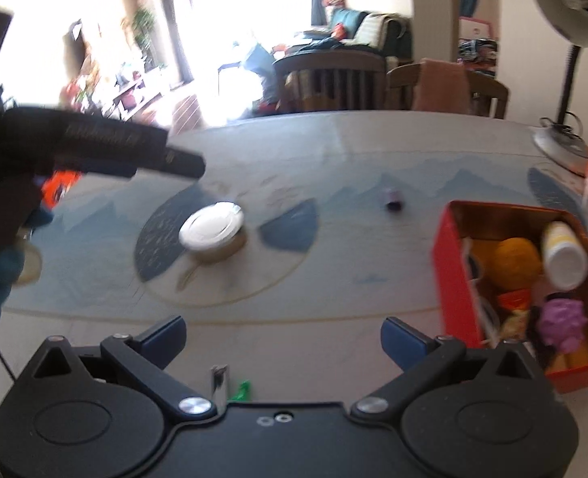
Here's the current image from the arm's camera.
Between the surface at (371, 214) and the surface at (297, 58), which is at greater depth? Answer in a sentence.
Of the pair the surface at (371, 214) and the surface at (297, 58), the one farther out is the surface at (297, 58).

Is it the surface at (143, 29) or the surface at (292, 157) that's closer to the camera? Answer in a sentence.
Looking at the surface at (143, 29) and the surface at (292, 157), the camera sits closer to the surface at (292, 157).

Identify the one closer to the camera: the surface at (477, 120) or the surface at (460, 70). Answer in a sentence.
Between the surface at (460, 70) and the surface at (477, 120), the nearer to the camera turns out to be the surface at (477, 120).

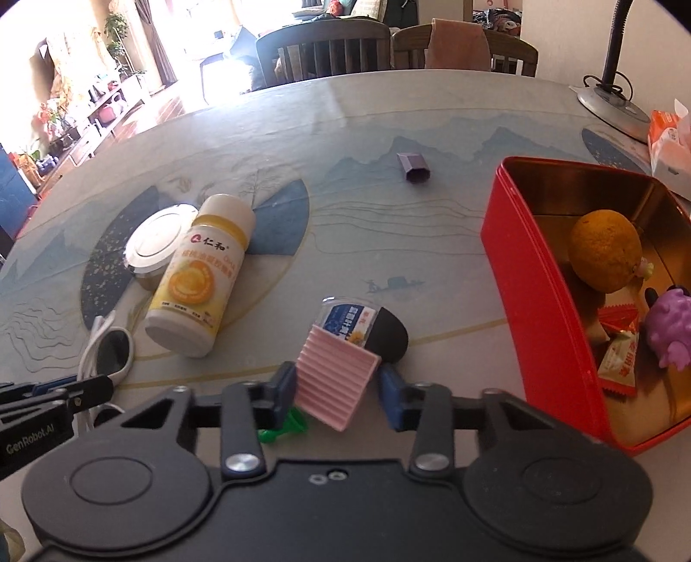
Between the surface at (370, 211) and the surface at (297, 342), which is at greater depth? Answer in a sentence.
Of the pair the surface at (370, 211) and the surface at (297, 342), the one farther out is the surface at (370, 211).

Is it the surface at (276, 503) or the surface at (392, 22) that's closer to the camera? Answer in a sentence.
Looking at the surface at (276, 503) and the surface at (392, 22), the camera sits closer to the surface at (276, 503).

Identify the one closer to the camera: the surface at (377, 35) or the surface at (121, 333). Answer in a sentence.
Between the surface at (121, 333) and the surface at (377, 35), the nearer to the camera turns out to be the surface at (121, 333).

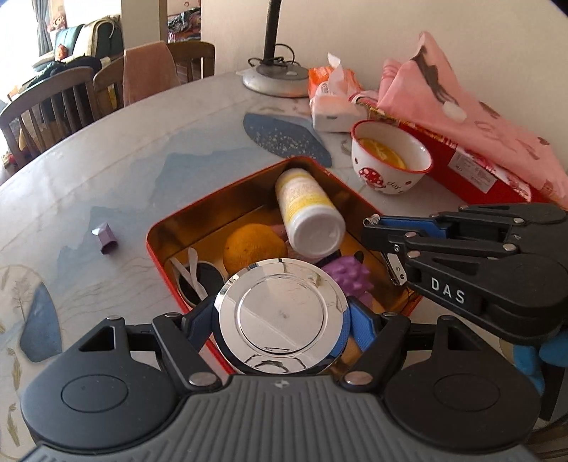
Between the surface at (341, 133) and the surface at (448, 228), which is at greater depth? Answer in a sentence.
Of the pair the surface at (341, 133) and the surface at (448, 228), the one farther out is the surface at (341, 133).

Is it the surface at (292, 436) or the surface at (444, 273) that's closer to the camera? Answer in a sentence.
Looking at the surface at (292, 436) and the surface at (444, 273), the camera sits closer to the surface at (292, 436).

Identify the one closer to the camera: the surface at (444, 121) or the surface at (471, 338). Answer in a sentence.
Between the surface at (471, 338) and the surface at (444, 121), the nearer to the camera turns out to be the surface at (471, 338).

